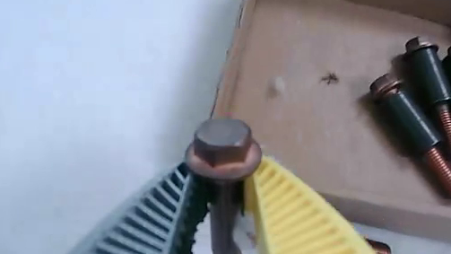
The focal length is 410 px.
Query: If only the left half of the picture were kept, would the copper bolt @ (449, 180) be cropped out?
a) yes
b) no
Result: a
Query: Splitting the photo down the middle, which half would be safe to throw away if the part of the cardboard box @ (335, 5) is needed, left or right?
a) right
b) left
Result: b
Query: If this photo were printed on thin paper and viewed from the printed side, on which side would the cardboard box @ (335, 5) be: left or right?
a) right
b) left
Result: a
